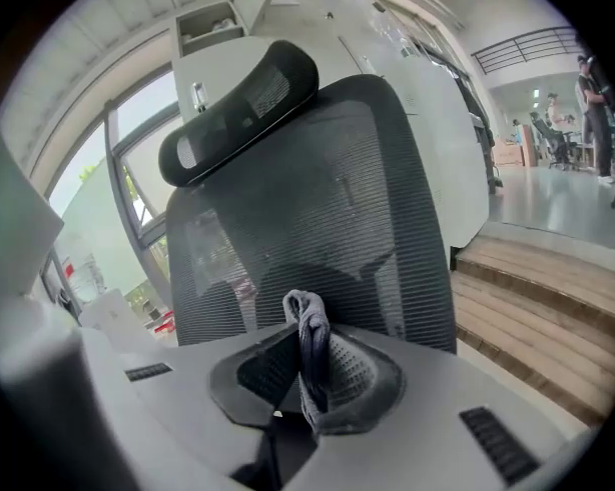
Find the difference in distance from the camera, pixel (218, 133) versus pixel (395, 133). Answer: 8.4 cm
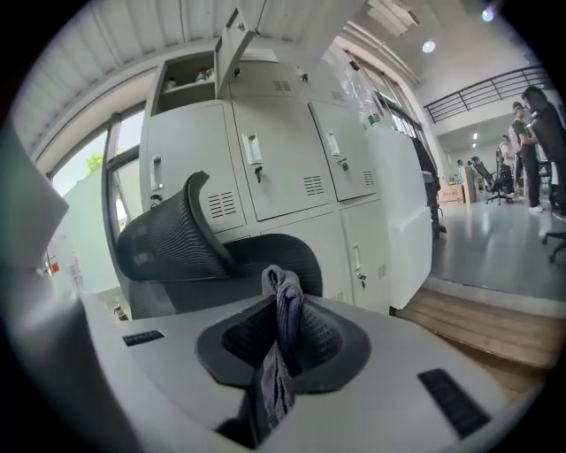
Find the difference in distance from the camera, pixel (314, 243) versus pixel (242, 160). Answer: 7.3 cm
